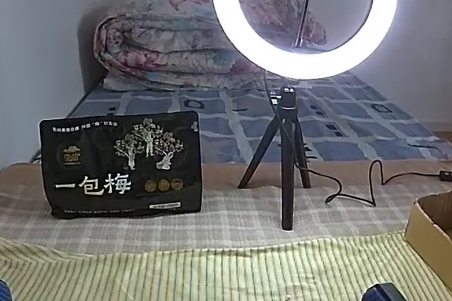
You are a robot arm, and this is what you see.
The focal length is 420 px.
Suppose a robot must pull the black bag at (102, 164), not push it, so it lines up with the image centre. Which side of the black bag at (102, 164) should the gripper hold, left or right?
Right.

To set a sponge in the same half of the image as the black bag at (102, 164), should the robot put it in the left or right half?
Left.

